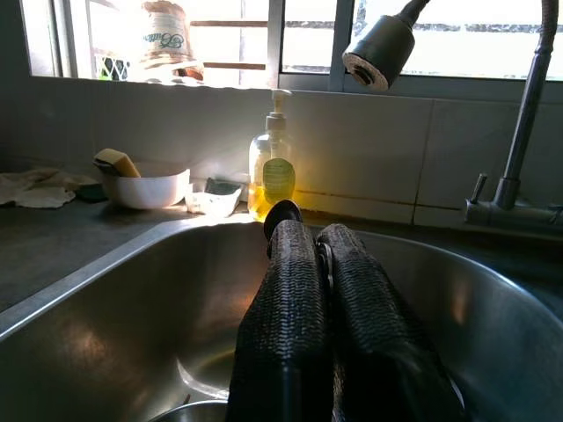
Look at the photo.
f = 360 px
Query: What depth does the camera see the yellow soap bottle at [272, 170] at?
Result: The depth is 518 mm.
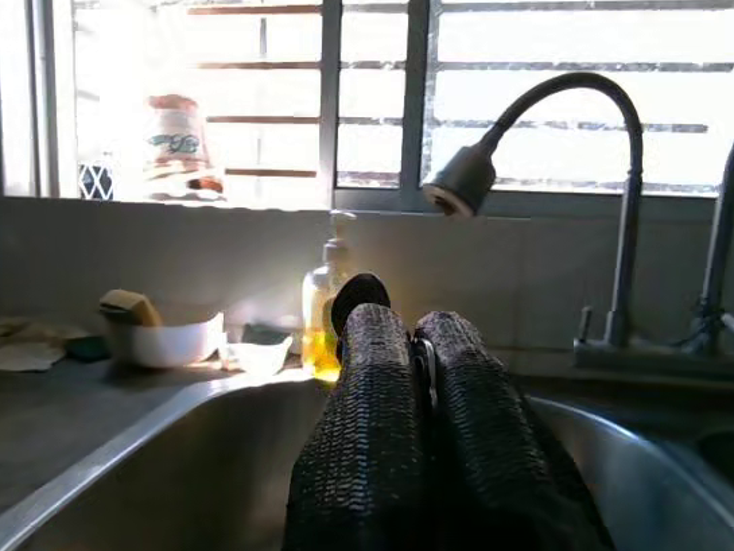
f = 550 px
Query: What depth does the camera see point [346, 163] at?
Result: The depth is 778 mm.
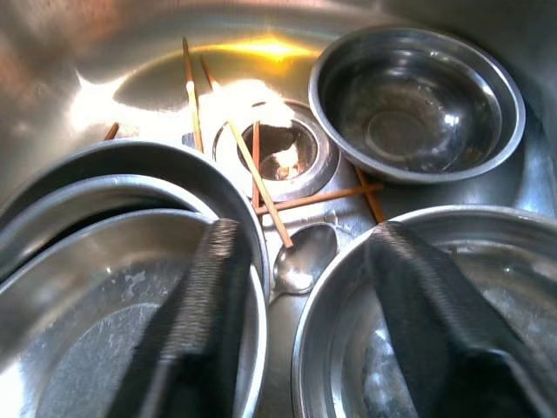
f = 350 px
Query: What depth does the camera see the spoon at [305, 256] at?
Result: The depth is 250 mm.
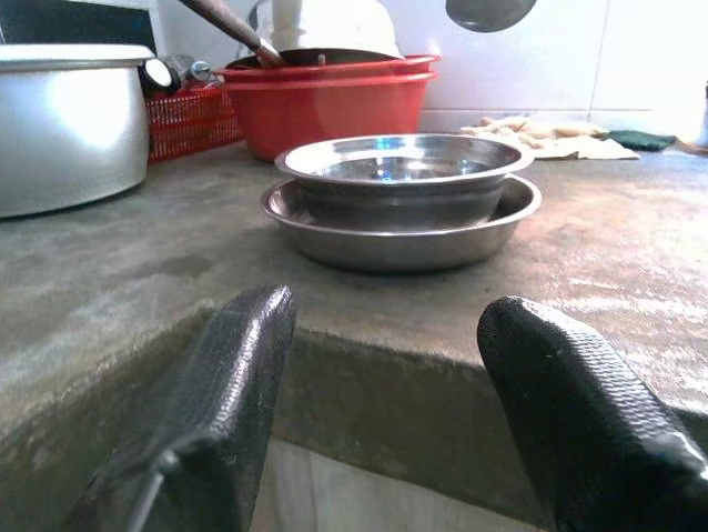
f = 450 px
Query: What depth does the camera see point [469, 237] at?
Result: The depth is 225 mm.
